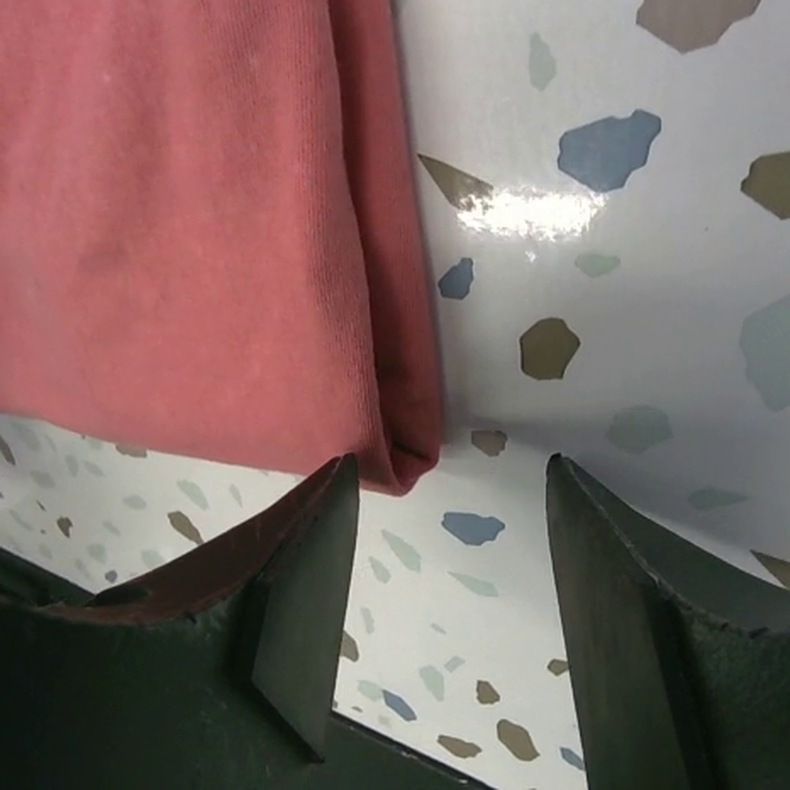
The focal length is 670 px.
If I wanted my jaws lined up with the red cloth at [163, 243], how far would I slide sideways? I need it in inches.
Answer:
2.7 left
how much further forward from fingertips to the red cloth at [163, 243]
I need it in inches. Leave out the unit.
Answer:
1.8
